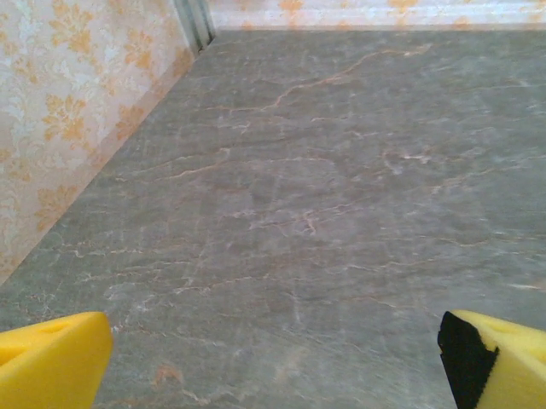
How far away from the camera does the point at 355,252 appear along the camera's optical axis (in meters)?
0.233

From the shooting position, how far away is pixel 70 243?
0.938 feet

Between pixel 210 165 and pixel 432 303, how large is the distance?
214 mm

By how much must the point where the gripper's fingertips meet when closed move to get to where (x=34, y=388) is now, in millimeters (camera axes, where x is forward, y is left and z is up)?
(-25, 49, -3)

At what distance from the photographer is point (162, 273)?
250 mm

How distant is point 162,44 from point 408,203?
39.7 cm

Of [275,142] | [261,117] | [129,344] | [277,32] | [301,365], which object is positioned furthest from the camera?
[277,32]

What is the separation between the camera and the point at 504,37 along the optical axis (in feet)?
1.173

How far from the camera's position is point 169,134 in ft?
1.169

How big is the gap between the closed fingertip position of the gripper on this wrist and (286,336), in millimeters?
122

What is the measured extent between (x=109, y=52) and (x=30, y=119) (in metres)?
0.127

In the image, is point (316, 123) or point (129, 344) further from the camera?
point (316, 123)

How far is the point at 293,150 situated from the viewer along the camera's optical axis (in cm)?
30.7

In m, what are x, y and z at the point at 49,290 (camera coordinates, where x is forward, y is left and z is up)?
(0.259, 0.171, -0.066)

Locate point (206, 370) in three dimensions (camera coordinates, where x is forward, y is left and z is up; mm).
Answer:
(202, 38, -100)

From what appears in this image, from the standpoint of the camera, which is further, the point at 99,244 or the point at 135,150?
the point at 135,150

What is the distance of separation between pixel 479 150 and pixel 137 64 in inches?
15.70

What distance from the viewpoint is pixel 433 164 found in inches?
10.54

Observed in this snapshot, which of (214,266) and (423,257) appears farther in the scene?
(214,266)

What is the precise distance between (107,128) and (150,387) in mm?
309

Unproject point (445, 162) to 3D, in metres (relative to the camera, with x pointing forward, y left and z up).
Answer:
(0.267, -0.142, 0.034)

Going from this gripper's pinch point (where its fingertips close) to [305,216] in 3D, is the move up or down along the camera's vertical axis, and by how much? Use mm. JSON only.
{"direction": "up", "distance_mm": 26}

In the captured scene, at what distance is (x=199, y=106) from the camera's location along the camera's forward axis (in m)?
0.378

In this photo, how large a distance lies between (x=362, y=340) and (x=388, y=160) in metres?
0.150

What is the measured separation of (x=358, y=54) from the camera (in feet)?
1.274

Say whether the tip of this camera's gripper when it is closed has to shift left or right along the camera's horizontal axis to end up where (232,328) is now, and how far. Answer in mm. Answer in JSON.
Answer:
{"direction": "left", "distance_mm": 25}

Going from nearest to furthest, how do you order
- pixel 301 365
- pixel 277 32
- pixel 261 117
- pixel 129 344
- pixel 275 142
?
pixel 301 365 < pixel 129 344 < pixel 275 142 < pixel 261 117 < pixel 277 32
